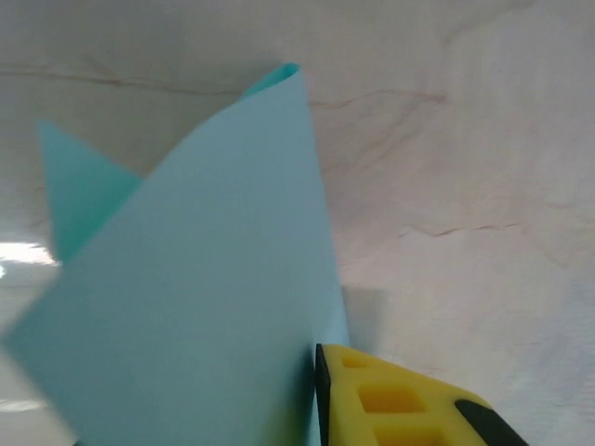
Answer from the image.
Operator: What distance is pixel column 189, row 234 from the camera at?
Robot: 100 mm
Operator: In this photo, does pixel column 518, row 203 lie less than 220 mm from the point the shot was taken from?
Robot: Yes
Operator: Pixel column 336, row 233 is how far from the camera?
Robot: 124 mm
Operator: Would pixel column 220, row 129 be more than 40 mm from the camera in this shot?
Robot: Yes
